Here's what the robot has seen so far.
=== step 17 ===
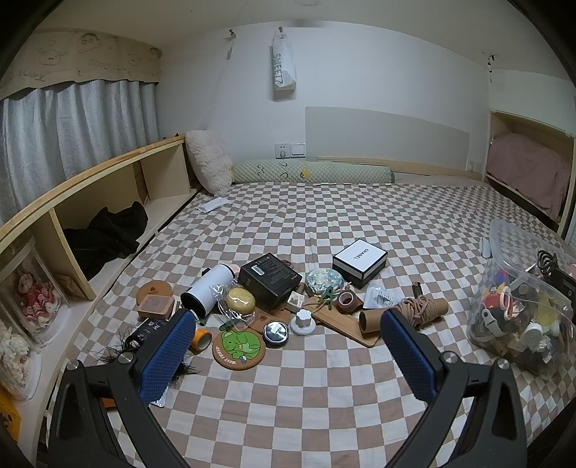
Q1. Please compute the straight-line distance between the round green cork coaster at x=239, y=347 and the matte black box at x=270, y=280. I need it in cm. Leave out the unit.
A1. 14.7

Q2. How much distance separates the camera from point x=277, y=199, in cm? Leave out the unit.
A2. 95.4

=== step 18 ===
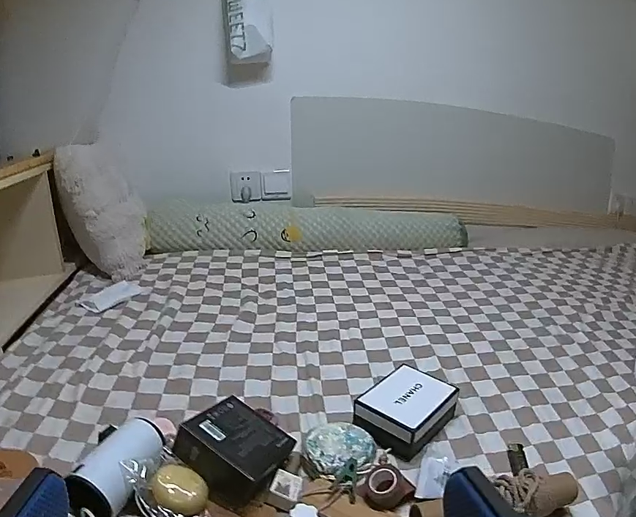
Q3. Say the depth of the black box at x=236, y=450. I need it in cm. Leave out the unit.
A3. 42.7

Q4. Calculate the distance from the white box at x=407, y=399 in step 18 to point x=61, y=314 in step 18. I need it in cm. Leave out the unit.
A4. 67.1

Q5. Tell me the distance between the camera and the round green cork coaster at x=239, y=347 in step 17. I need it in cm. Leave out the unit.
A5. 36.4

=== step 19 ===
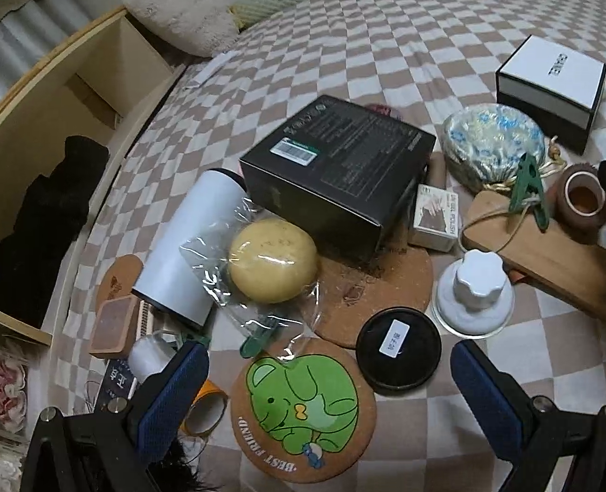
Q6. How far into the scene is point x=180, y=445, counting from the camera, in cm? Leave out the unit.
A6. 17.3

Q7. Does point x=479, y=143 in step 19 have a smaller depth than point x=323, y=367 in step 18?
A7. Yes.

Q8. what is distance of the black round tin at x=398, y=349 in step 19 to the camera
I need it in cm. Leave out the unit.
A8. 14.4

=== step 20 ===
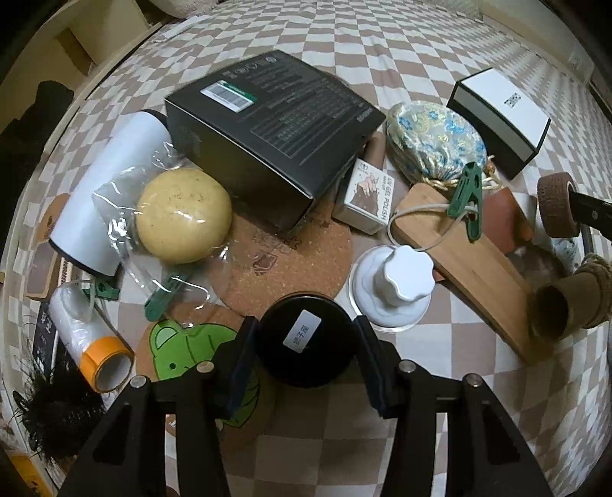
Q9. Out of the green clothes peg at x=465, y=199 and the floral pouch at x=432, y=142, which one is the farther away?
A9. floral pouch

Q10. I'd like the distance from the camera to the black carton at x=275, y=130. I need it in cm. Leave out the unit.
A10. 9.8

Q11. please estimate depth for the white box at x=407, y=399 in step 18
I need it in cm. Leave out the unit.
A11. 54.5

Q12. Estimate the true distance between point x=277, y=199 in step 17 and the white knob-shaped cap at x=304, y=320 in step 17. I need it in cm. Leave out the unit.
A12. 65.9

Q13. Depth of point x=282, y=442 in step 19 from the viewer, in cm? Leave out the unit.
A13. 14.8

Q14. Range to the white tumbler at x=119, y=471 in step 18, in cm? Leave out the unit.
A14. 38.6

